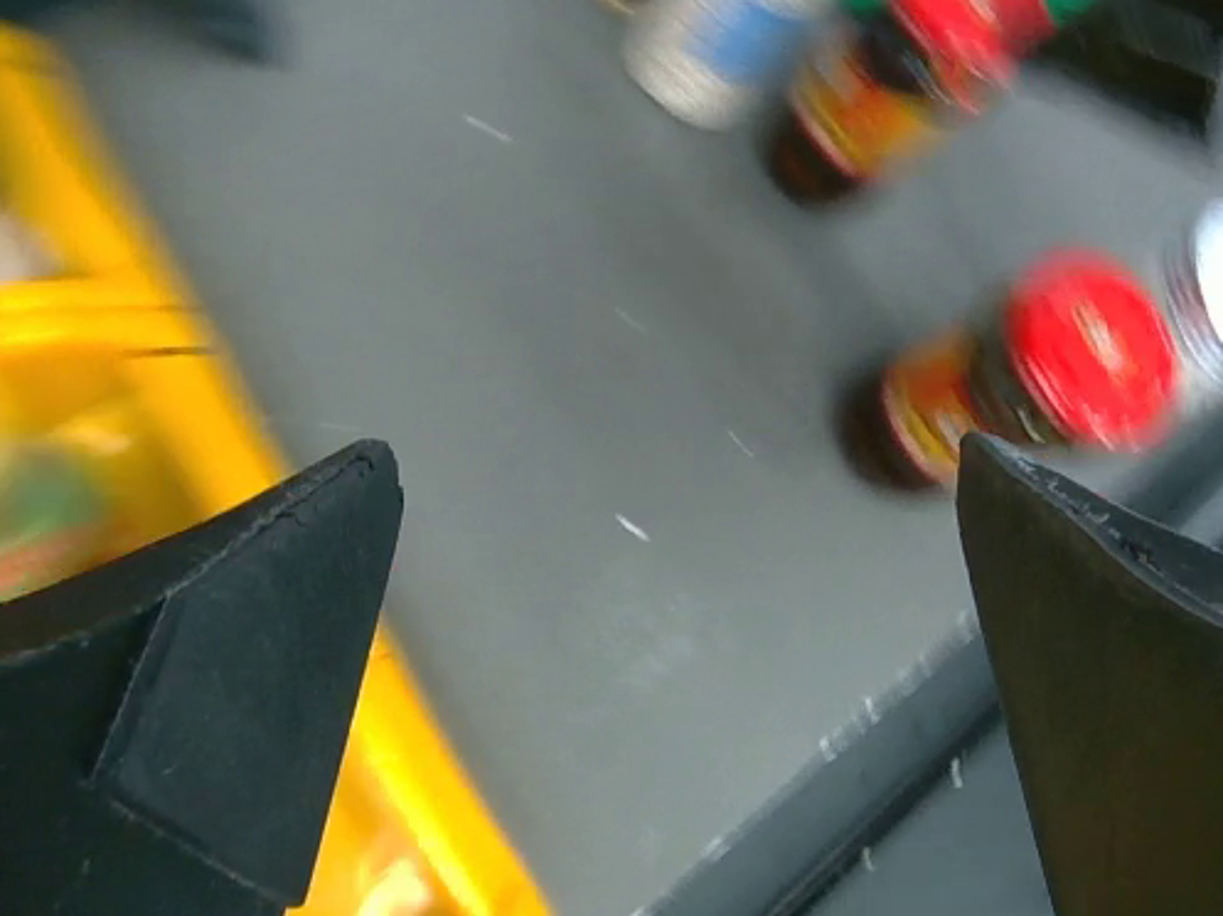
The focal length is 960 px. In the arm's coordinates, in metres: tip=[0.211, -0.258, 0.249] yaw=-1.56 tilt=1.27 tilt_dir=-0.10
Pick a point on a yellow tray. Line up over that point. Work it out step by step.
Yellow tray: at (1, 87)
Where the gripper would land: (479, 611)
Offset right in the picture ~ -0.181 m
Offset up in the picture ~ 0.163 m
Picture right, in the arm's axes = (cos(yaw), sin(yaw)) = (cos(-1.56), sin(-1.56)) = (0.011, -1.000)
Picture up, in the arm's axes = (-sin(yaw), cos(yaw)) = (1.000, 0.011)
Move = offset right * picture right + offset up * picture up = -0.181 * (0.011, -1.000) + 0.163 * (1.000, 0.011) = (0.161, 0.183) m
New position = tip + move = (0.211, -0.258) + (0.161, 0.183) = (0.372, -0.075) m
Length of the move = sqrt(0.161**2 + 0.183**2) = 0.244 m
Already lined up (within 0.02 m)? 0.244 >= 0.02, so no
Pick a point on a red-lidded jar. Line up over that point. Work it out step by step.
Red-lidded jar: at (1066, 360)
Where the gripper would land: (479, 611)
Offset right in the picture ~ 0.167 m
Offset up in the picture ~ 0.071 m
Picture right, in the arm's axes = (cos(yaw), sin(yaw)) = (cos(-1.56), sin(-1.56)) = (0.011, -1.000)
Picture up, in the arm's axes = (-sin(yaw), cos(yaw)) = (1.000, 0.011)
Move = offset right * picture right + offset up * picture up = 0.167 * (0.011, -1.000) + 0.071 * (1.000, 0.011) = (0.073, -0.166) m
New position = tip + move = (0.211, -0.258) + (0.073, -0.166) = (0.284, -0.424) m
Length of the move = sqrt(0.073**2 + (-0.166)**2) = 0.181 m
Already lined up (within 0.02 m)? 0.181 >= 0.02, so no
